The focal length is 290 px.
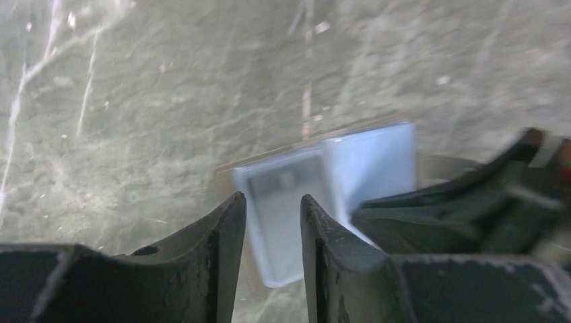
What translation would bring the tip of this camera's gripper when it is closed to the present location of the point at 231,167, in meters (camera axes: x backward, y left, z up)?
(-0.049, 0.030, 0.015)

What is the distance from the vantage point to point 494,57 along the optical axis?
0.244 m

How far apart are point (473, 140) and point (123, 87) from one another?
0.913ft

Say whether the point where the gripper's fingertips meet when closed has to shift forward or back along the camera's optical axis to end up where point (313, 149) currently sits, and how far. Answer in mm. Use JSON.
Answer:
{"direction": "forward", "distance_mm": 63}

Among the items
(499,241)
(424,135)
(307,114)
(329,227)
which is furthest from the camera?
(424,135)

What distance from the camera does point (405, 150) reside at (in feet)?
0.758

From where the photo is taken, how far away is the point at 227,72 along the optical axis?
0.601 ft

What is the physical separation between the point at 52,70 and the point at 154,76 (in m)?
0.051

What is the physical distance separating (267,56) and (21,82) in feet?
0.448

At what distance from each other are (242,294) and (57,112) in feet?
0.568

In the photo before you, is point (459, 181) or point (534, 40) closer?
point (459, 181)

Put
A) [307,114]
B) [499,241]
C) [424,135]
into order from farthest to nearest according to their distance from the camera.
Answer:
[424,135]
[307,114]
[499,241]

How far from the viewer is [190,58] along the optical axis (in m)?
0.175

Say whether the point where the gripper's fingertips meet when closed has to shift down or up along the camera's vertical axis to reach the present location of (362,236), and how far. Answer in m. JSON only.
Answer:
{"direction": "down", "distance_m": 0.039}

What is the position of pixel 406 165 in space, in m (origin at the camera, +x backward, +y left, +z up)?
(-0.234, -0.098, -0.002)

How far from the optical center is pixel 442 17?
0.721 ft

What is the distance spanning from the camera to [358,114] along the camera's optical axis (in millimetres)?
218

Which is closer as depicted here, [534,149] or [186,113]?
[534,149]

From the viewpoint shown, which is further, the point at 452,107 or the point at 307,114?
the point at 452,107

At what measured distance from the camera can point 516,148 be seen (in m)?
0.141

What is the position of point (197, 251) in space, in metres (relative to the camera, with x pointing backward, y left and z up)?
(-0.075, 0.022, -0.023)

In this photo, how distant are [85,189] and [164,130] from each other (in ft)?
0.192

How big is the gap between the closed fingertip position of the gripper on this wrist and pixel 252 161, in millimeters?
58

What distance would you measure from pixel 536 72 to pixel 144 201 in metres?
0.346

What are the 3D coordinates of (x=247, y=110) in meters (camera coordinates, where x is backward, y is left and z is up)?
(-0.193, 0.025, 0.035)

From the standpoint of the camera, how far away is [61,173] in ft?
0.553

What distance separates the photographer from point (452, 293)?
0.031 meters
